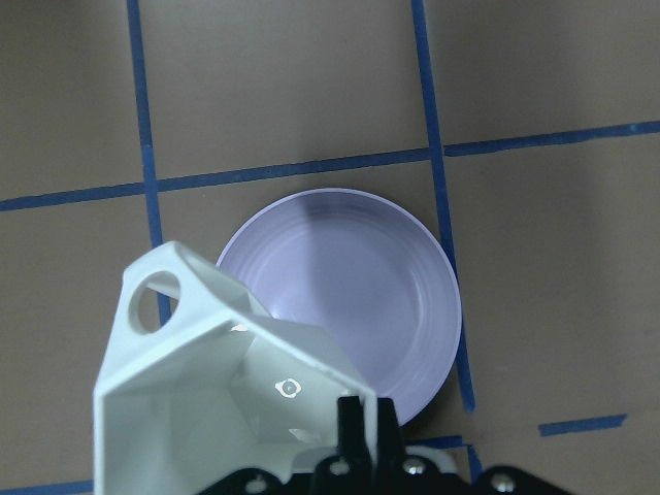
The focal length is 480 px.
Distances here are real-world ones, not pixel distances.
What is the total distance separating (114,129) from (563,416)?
0.435 meters

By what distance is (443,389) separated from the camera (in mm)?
389

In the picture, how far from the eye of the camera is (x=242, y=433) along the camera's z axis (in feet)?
0.703

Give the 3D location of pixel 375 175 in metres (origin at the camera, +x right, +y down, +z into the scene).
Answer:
(0.034, -0.058, 0.390)

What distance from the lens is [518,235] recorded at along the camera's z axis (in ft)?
1.279

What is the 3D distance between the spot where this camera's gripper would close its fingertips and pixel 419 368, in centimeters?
22.9

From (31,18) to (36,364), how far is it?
286mm

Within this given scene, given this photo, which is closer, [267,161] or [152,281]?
[152,281]

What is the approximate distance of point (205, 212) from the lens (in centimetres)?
39.0

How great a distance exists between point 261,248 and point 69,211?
161 mm

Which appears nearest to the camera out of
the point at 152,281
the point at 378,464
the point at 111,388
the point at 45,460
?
the point at 378,464

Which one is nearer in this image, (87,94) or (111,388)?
(111,388)

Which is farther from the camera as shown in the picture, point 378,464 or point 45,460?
point 45,460

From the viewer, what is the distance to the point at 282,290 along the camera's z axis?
386 mm

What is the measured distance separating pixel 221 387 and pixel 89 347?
23.2 cm

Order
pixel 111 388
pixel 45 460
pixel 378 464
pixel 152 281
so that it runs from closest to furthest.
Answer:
pixel 378 464 < pixel 111 388 < pixel 152 281 < pixel 45 460

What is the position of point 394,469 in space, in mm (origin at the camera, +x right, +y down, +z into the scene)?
(14, 53, 113)

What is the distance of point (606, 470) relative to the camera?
0.387 m

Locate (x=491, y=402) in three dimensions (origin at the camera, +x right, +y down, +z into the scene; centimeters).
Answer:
(12.8, 12.7, 38.8)

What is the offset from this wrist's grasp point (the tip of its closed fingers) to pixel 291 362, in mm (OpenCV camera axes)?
(-30, -10, 41)

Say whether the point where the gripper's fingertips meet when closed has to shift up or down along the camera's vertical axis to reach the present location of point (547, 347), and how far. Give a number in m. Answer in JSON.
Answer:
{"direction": "down", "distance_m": 0.023}

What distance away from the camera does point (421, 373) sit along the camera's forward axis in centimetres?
37.7

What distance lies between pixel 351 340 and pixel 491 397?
124 millimetres

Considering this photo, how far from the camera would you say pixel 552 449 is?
0.388 meters

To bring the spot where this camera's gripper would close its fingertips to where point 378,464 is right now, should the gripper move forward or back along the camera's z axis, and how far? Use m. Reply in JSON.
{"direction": "back", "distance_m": 0.043}

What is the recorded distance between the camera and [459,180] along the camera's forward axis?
0.390 metres

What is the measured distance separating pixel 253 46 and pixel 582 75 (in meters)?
0.271
